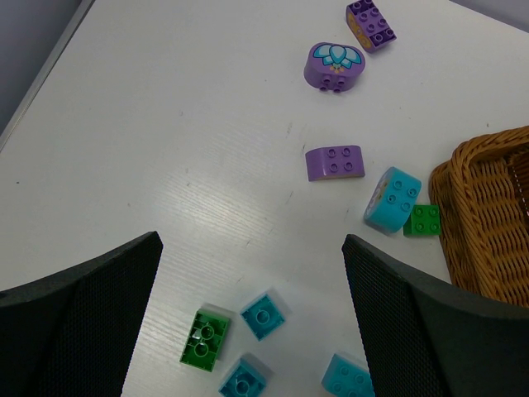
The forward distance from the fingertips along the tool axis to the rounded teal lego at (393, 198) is 12 cm.
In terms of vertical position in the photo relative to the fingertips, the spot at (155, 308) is further down.
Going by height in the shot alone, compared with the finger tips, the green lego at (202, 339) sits lower.
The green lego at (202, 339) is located 20 cm from the end effector's fingertips.
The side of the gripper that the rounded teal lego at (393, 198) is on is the right.
